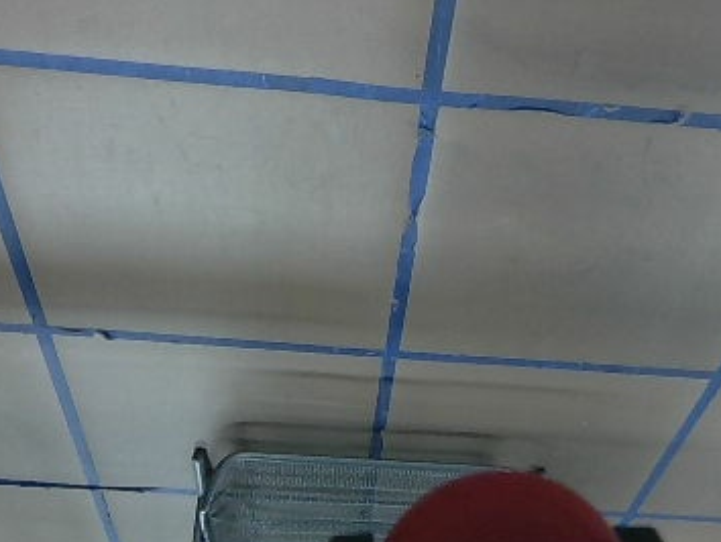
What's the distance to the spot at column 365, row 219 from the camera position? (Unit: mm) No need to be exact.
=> 558 millimetres
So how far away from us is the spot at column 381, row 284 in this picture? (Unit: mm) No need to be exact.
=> 607 millimetres
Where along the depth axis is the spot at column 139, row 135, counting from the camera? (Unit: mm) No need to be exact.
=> 513 millimetres
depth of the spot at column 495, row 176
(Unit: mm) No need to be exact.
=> 525 millimetres
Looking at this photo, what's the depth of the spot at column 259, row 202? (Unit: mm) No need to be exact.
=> 551 millimetres
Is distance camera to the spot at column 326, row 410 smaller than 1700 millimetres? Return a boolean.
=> true
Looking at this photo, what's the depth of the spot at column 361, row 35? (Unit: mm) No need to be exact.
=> 454 millimetres
